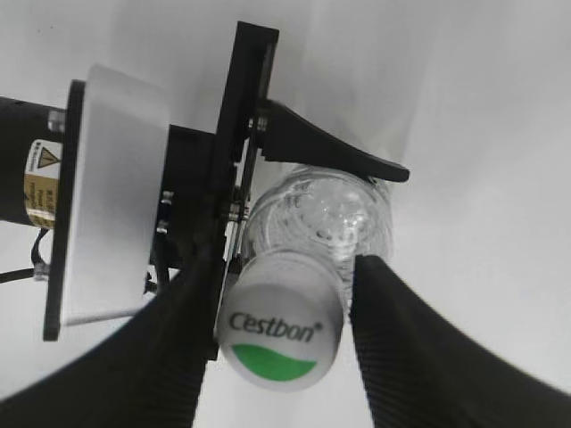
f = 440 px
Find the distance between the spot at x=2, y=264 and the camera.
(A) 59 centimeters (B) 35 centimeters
B
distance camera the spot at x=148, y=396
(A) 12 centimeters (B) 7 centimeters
B
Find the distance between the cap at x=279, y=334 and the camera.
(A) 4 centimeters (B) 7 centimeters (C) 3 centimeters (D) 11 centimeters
D
